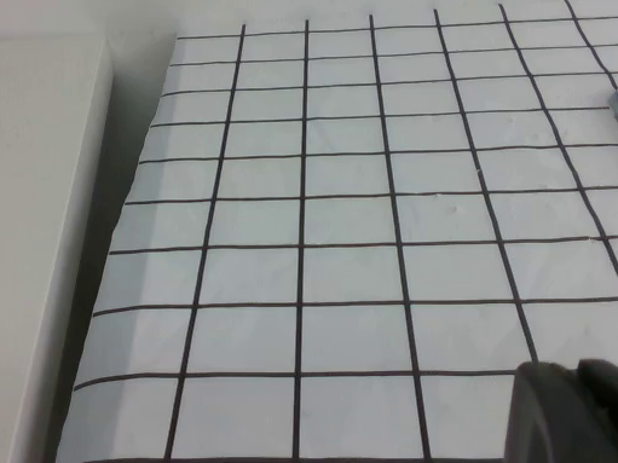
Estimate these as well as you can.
Where along the depth axis is pixel (261, 71), counting from the camera?

51.4 cm

Pixel (48, 120): more than 80 cm from the lens or not? (Y/N)

N

pixel (252, 214) vs pixel (94, 113), which is further away

pixel (94, 113)

Tell me which of pixel (16, 259) and pixel (295, 109) is more distant from the lens.

pixel (295, 109)

Taking depth into account, what's the distance between pixel (16, 259) and pixel (48, 120)?

13.5 cm

